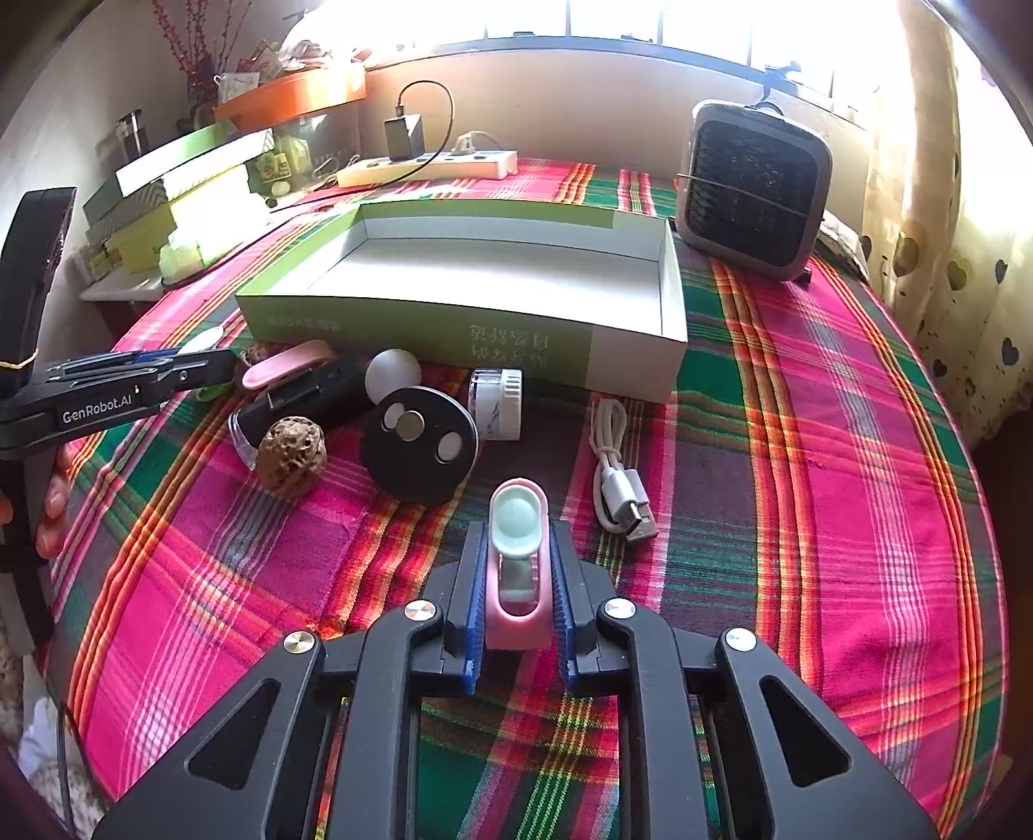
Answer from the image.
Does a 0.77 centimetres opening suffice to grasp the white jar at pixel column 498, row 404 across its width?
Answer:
no
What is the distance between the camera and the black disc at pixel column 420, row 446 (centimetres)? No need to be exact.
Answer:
approx. 14 centimetres
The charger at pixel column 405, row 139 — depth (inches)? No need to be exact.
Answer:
approx. 16 inches
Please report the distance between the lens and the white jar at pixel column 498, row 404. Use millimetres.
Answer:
approx. 141 millimetres
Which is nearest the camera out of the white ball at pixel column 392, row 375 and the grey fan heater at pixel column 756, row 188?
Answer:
the white ball
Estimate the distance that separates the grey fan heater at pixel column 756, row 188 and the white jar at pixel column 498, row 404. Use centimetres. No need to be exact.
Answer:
approx. 25 centimetres
